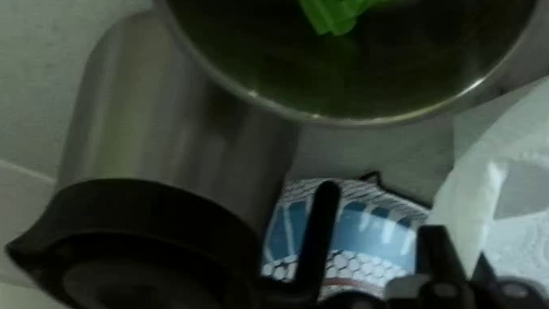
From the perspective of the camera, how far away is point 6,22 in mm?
451

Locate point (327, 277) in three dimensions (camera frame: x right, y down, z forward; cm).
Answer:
(4.6, 10.7, 50.8)

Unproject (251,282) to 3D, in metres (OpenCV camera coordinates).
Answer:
(-0.013, 0.073, 0.333)

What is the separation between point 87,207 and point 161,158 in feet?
0.158

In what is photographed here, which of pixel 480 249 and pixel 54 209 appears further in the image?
pixel 54 209

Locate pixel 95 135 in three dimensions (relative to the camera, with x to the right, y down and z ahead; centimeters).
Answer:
(-10.3, -1.0, 35.6)

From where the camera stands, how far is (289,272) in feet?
1.562

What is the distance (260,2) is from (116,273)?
0.173 metres

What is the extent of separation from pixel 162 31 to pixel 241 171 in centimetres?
10.4

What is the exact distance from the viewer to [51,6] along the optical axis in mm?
432

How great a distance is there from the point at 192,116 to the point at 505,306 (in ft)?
0.879

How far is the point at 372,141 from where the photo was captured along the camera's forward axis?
48.2cm

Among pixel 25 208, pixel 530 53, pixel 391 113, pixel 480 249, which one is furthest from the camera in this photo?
pixel 25 208

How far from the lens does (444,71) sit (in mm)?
309

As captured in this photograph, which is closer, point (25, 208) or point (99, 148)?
point (99, 148)

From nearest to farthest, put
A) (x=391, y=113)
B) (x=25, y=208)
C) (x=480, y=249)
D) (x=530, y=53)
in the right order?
1. (x=480, y=249)
2. (x=391, y=113)
3. (x=530, y=53)
4. (x=25, y=208)

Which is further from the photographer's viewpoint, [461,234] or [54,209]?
[54,209]

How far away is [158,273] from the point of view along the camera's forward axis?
323mm

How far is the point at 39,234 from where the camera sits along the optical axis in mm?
324

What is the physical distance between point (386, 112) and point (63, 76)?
0.283m

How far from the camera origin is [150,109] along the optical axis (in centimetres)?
35.9

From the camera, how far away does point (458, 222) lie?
152 mm

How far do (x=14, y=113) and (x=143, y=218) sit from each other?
0.274 meters
